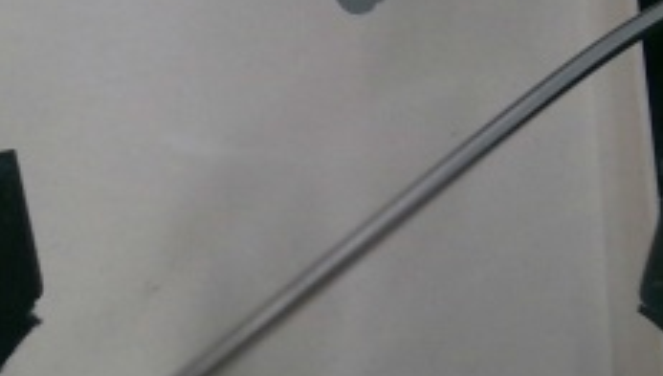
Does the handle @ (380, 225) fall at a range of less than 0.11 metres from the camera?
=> Nope
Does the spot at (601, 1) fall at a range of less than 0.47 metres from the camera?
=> Yep
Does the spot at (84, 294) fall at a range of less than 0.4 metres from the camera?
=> Yep
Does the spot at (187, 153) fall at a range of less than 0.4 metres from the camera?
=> Yep
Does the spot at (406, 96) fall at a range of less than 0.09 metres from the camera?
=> Nope
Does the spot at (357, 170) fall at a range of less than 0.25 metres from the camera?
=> Yep
